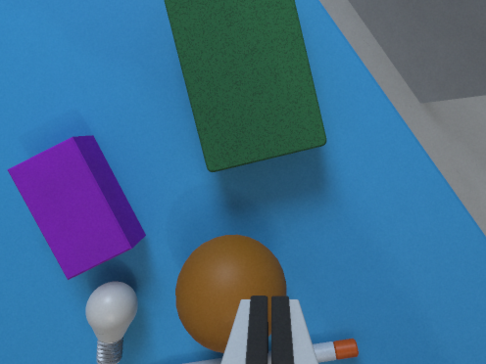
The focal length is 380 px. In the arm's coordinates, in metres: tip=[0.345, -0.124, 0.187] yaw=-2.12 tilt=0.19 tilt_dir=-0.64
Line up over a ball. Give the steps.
Ball: pixel (224, 286)
Spot straight below the gripper: (266, 220)
Gap right in the image: about -0.019 m
Gap up in the image: about -0.016 m
Image right, in the arm's axes = (cos(yaw), sin(yaw)) = (cos(-2.12), sin(-2.12)) = (-0.522, -0.853)
Image up, in the arm's axes = (-sin(yaw), cos(yaw)) = (0.853, -0.522)
Move = gap right * image right + gap up * image up = -0.019 * (-0.522, -0.853) + (-0.016) * (0.853, -0.522) = (-0.004, 0.025) m
Target = tip + move = (0.345, -0.124) + (-0.004, 0.025) = (0.341, -0.099) m
Distance to move = sqrt((-0.004)^2 + 0.025^2) = 0.025 m
Lined up to begin with (within 0.02 m)? 0.025 >= 0.02, so no
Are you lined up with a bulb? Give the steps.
Bulb: pixel (111, 319)
Spot straight below the gripper: (266, 220)
Gap right in the image: about -0.082 m
Gap up in the image: about -0.047 m
Image right, in the arm's axes = (cos(yaw), sin(yaw)) = (cos(-2.12), sin(-2.12)) = (-0.522, -0.853)
Image up, in the arm's axes = (-sin(yaw), cos(yaw)) = (0.853, -0.522)
Move = gap right * image right + gap up * image up = -0.082 * (-0.522, -0.853) + (-0.047) * (0.853, -0.522) = (0.003, 0.094) m
Target = tip + move = (0.345, -0.124) + (0.003, 0.094) = (0.348, -0.030) m
Distance to move = sqrt(0.003^2 + 0.094^2) = 0.094 m
Lined up (within 0.02 m)? 0.094 >= 0.02, so no
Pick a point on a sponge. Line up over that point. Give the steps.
Sponge: pixel (245, 64)
Spot straight below the gripper: (266, 220)
Gap right in the image: about -0.011 m
Gap up in the image: about 0.086 m
Image right, in the arm's axes = (cos(yaw), sin(yaw)) = (cos(-2.12), sin(-2.12)) = (-0.522, -0.853)
Image up, in the arm's axes = (-sin(yaw), cos(yaw)) = (0.853, -0.522)
Move = gap right * image right + gap up * image up = -0.011 * (-0.522, -0.853) + 0.086 * (0.853, -0.522) = (0.079, -0.036) m
Target = tip + move = (0.345, -0.124) + (0.079, -0.036) = (0.424, -0.160) m
Distance to move = sqrt(0.079^2 + (-0.036)^2) = 0.087 m
Lined up to begin with (within 0.02 m)? 0.087 >= 0.02, so no
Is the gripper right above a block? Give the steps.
Block: pixel (77, 204)
Spot straight below the gripper: (266, 220)
Gap right in the image: about -0.097 m
Gap up in the image: about 0.015 m
Image right, in the arm's axes = (cos(yaw), sin(yaw)) = (cos(-2.12), sin(-2.12)) = (-0.522, -0.853)
Image up, in the arm's axes = (-sin(yaw), cos(yaw)) = (0.853, -0.522)
Move = gap right * image right + gap up * image up = -0.097 * (-0.522, -0.853) + 0.015 * (0.853, -0.522) = (0.063, 0.075) m
Target = tip + move = (0.345, -0.124) + (0.063, 0.075) = (0.408, -0.049) m
Distance to move = sqrt(0.063^2 + 0.075^2) = 0.098 m
Lined up (within 0.02 m)? 0.098 >= 0.02, so no
